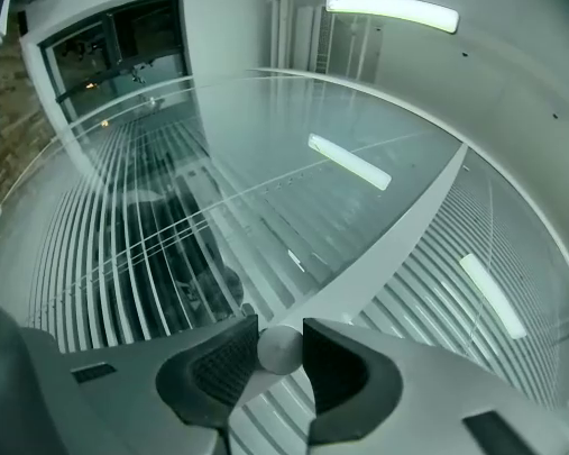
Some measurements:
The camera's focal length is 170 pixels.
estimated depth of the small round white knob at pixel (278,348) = 9.6 cm
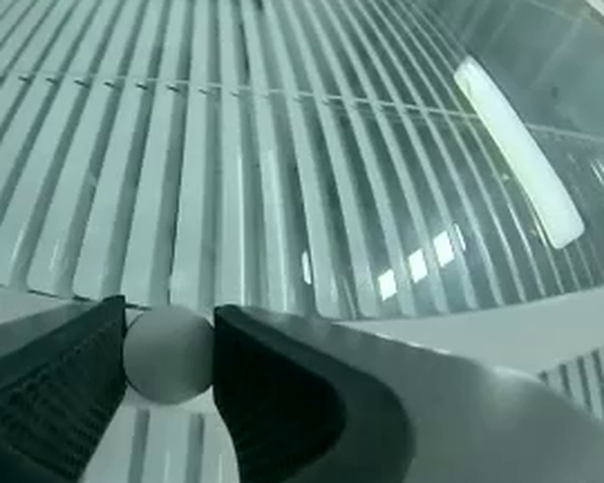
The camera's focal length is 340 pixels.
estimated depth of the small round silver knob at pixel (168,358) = 11.5 cm
